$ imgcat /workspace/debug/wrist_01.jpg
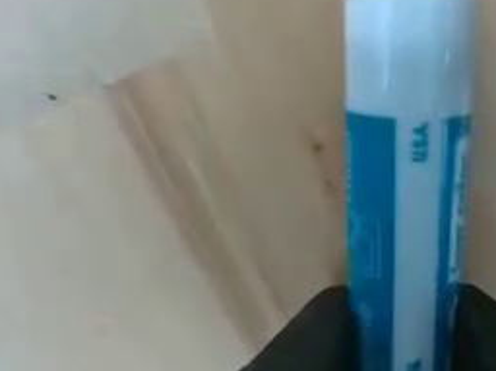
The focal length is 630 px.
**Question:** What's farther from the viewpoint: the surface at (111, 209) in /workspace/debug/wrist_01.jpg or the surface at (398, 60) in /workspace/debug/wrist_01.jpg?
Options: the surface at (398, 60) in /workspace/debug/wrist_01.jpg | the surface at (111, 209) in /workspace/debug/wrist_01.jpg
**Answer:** the surface at (111, 209) in /workspace/debug/wrist_01.jpg

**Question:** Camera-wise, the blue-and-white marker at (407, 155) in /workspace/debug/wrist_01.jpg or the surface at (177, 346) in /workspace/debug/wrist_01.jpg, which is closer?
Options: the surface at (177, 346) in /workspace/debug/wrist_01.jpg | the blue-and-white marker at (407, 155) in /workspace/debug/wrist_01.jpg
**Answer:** the blue-and-white marker at (407, 155) in /workspace/debug/wrist_01.jpg

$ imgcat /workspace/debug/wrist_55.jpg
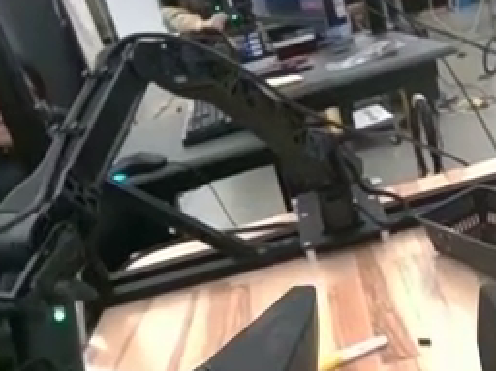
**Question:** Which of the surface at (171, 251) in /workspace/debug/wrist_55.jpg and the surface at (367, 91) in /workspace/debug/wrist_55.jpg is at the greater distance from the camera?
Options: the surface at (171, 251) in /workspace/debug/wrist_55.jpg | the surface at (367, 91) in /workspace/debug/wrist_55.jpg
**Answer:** the surface at (367, 91) in /workspace/debug/wrist_55.jpg

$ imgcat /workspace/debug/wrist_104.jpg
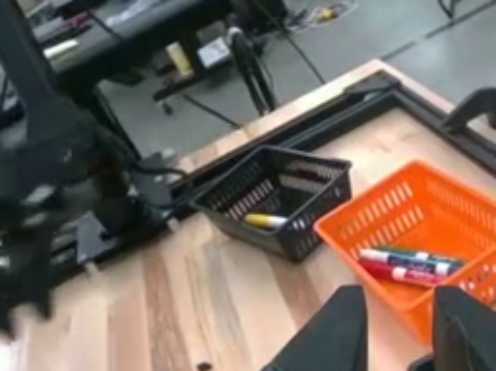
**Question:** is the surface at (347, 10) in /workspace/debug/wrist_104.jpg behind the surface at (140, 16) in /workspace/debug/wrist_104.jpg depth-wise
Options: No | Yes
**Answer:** Yes

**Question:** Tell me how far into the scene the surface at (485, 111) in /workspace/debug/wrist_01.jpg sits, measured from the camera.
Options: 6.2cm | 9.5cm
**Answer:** 9.5cm

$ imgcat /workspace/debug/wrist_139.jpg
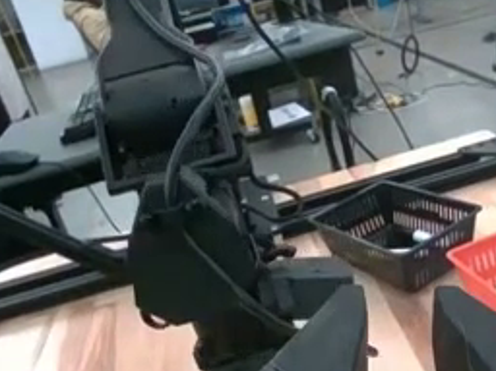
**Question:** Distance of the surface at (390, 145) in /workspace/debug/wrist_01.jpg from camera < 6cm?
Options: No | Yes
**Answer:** No

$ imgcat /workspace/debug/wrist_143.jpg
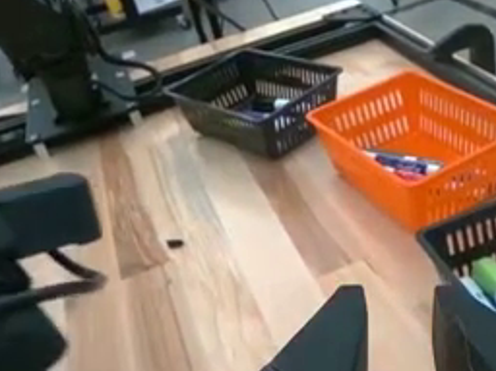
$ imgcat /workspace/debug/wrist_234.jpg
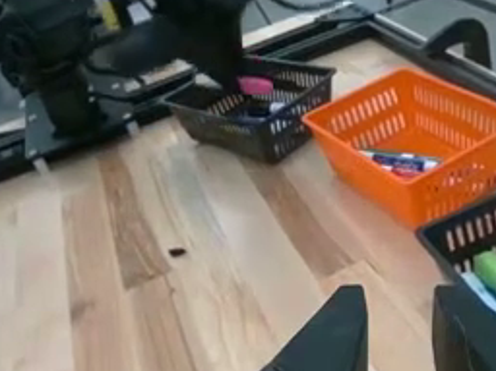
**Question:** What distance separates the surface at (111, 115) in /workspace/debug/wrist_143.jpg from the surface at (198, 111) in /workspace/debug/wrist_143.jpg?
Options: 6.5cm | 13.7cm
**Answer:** 13.7cm

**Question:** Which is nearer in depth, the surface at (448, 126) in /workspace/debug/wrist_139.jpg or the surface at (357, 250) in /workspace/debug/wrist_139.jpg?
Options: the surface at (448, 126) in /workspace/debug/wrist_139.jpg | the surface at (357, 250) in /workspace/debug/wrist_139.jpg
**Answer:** the surface at (357, 250) in /workspace/debug/wrist_139.jpg

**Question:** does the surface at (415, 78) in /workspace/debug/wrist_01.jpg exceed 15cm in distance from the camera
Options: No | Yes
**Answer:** No

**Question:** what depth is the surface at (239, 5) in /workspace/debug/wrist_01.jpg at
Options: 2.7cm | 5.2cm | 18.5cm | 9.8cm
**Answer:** 9.8cm

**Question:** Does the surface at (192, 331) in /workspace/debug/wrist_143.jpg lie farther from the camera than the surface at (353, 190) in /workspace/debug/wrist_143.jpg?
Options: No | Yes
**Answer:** No

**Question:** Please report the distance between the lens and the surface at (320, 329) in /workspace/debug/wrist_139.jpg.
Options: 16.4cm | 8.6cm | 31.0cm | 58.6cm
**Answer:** 8.6cm

